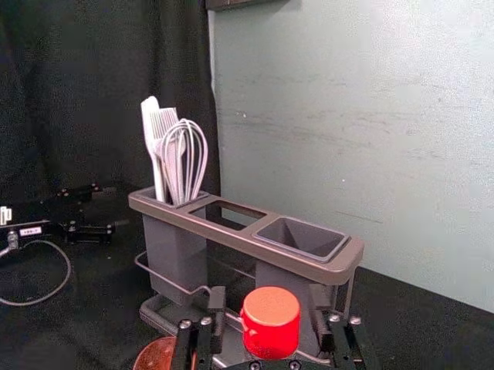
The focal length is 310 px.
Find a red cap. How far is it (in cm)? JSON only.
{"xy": [270, 314], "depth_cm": 14.6}
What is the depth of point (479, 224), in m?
0.624
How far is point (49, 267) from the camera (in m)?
0.466
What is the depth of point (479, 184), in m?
0.606
